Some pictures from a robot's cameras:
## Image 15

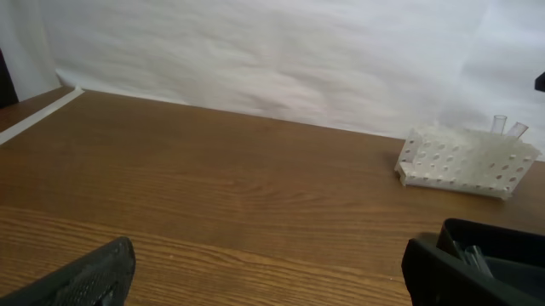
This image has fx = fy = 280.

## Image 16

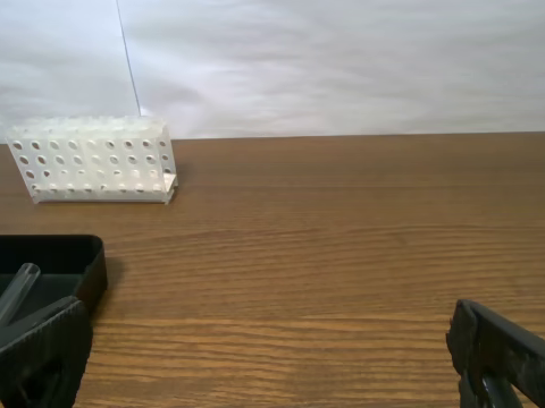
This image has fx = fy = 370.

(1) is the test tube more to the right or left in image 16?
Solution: Left
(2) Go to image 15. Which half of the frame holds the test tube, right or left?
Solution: Right
